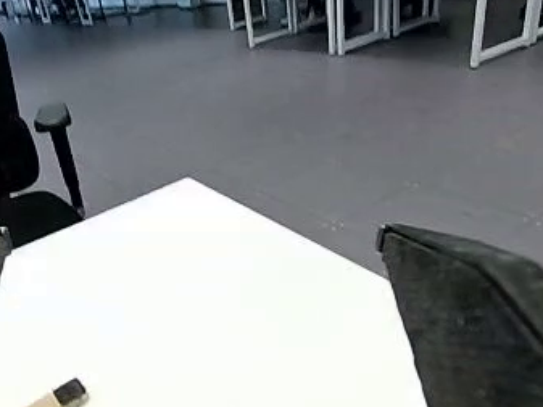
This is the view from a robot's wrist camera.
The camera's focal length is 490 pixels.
Query: is point (418, 296) closer than 4.8 cm to the camera
Answer in JSON.
Result: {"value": false}
Query: Estimate the distance between the camera and point (158, 308). Answer in cm. Answer in JSON.
Result: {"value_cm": 49.4}
Query: How do point (395, 250) and point (65, 385) compare, which is closer to the camera? Answer in JSON.
Result: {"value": "point (395, 250)"}
Query: How much farther off is point (400, 274) than point (501, 300) in cm? Answer in JSON.
Result: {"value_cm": 2.8}
Query: distance from point (158, 308) to point (400, 274) in cm? Answer in JSON.
Result: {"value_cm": 43.1}
